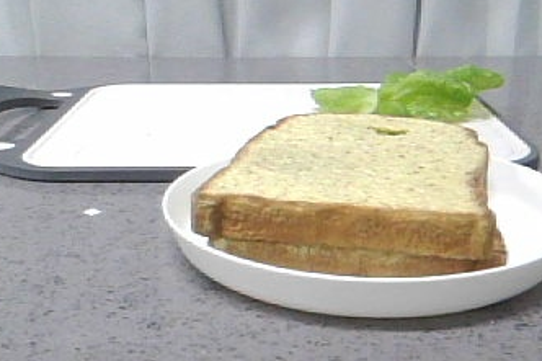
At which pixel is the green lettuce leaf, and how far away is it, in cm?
(443, 90), 54.2 cm
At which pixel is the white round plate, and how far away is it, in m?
(539, 219), 0.374 m
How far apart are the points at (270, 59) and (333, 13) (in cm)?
8.1
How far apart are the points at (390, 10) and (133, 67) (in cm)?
27.5
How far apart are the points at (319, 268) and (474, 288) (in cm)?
6.2
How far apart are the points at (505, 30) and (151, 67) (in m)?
0.38
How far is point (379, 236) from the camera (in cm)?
29.7
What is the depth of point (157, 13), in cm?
82.3
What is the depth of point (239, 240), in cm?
31.4
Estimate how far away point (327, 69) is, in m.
0.86
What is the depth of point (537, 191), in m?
0.38
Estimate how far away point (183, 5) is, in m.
0.82
